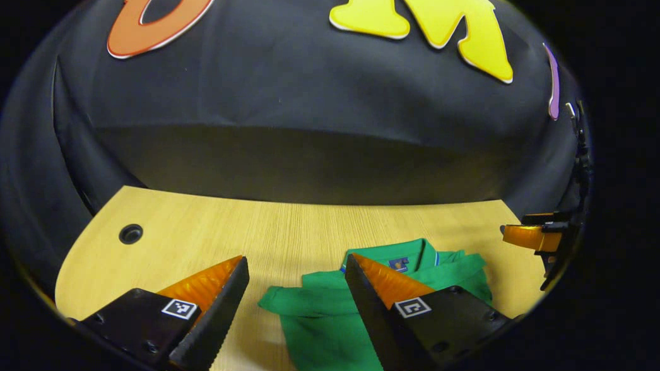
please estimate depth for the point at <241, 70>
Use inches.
Around 7.5 inches.
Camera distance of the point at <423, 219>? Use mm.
Looks like 366 millimeters.
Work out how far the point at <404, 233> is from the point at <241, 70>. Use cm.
My estimate is 37.8 centimeters.
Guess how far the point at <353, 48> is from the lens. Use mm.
Roughly 186 millimeters from the viewpoint.
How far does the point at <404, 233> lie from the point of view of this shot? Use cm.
33.4 centimeters from the camera.
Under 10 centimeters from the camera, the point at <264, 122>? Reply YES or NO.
NO
